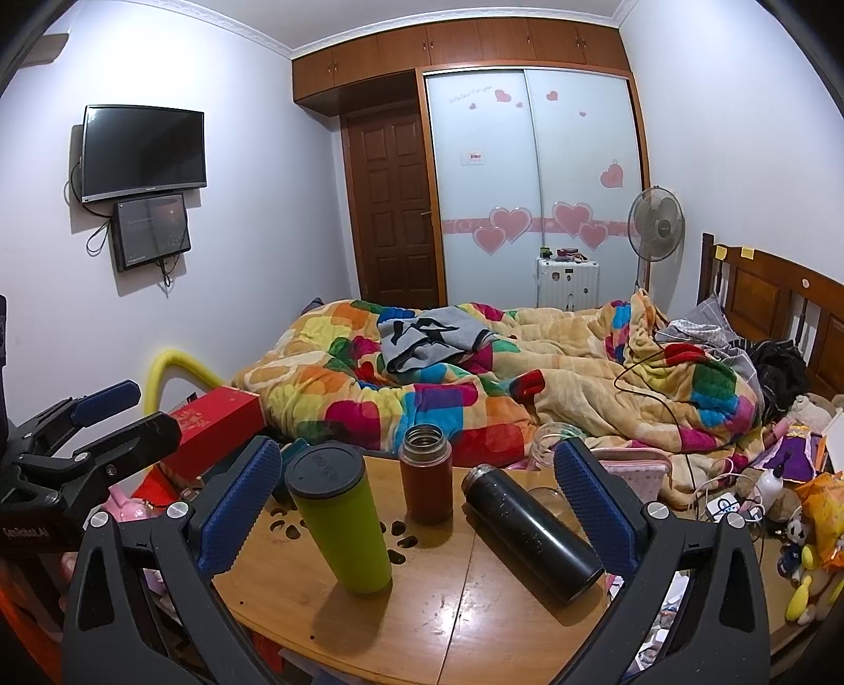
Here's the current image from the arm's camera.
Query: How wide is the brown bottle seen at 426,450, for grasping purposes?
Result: approx. 0.057 m
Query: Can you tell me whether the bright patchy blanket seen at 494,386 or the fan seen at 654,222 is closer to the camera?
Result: the bright patchy blanket
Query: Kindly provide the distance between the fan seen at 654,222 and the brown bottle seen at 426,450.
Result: approx. 1.803 m
